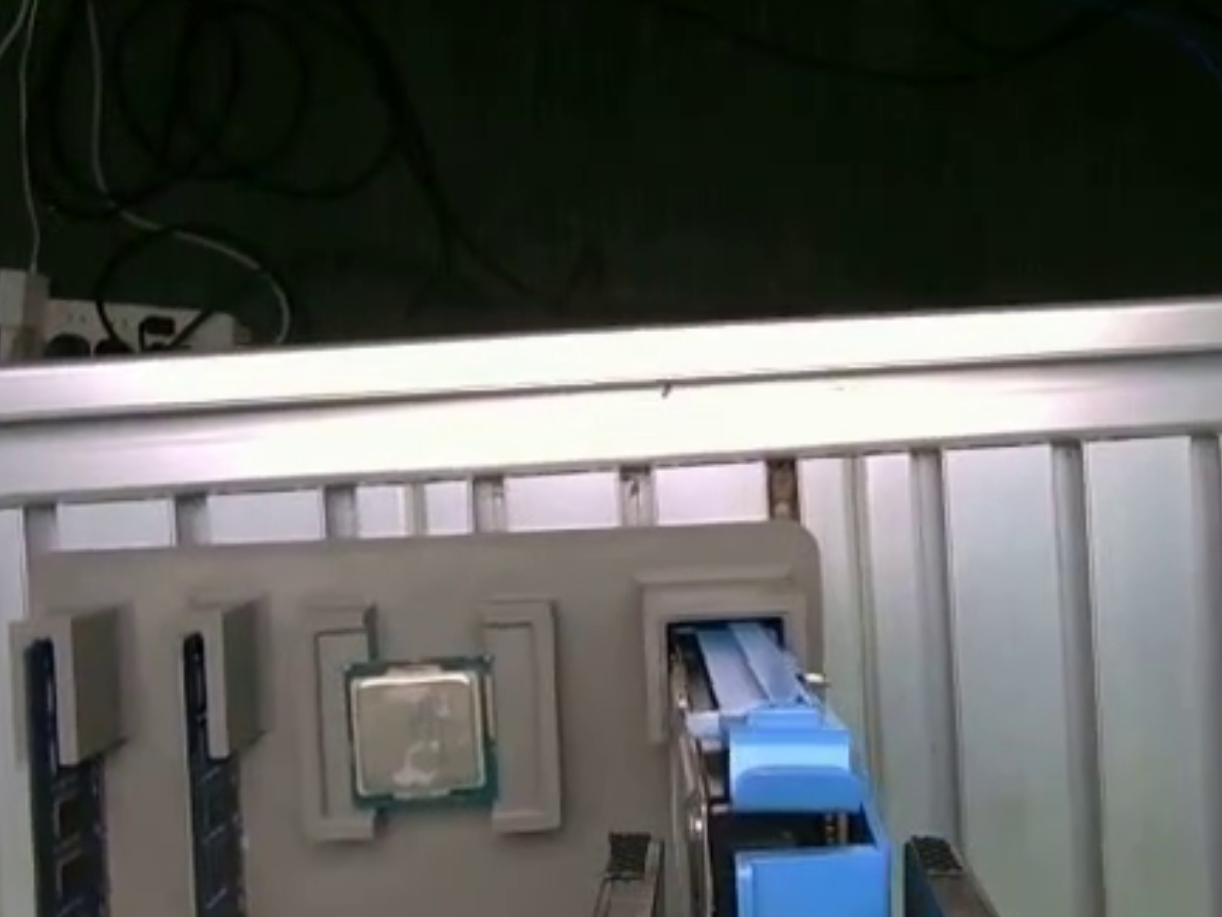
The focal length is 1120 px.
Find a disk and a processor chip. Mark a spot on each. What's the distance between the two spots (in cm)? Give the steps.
Disk: at (751, 669), depth ≈ 22.1 cm
Processor chip: at (420, 734), depth ≈ 28.1 cm
Offset in the image plane ≈ 8.6 cm
Depth offset = 28.1 - 22.1 = 6.0 cm
Distance = √(offset in the image plane² + depth offset²) = √(8.6² + 6.0²) = 10.5 cm
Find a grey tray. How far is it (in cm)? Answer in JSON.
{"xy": [561, 584], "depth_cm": 29.4}
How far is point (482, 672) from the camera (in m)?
0.28
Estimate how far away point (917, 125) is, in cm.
114.2
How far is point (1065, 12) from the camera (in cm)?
115.0
